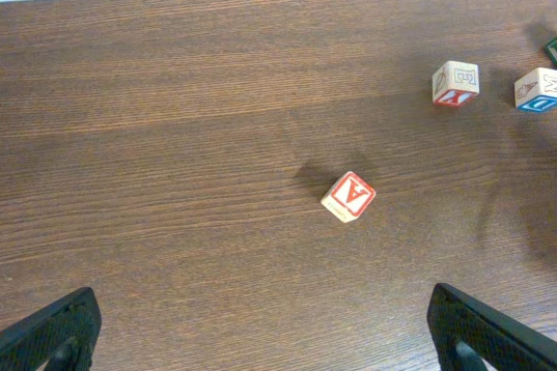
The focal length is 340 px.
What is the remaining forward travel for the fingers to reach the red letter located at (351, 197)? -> 6.9 inches
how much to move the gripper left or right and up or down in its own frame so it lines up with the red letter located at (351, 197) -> 2.8 inches to the right / 2.4 inches down
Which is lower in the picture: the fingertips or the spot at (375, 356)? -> the spot at (375, 356)
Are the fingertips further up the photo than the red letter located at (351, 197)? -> no
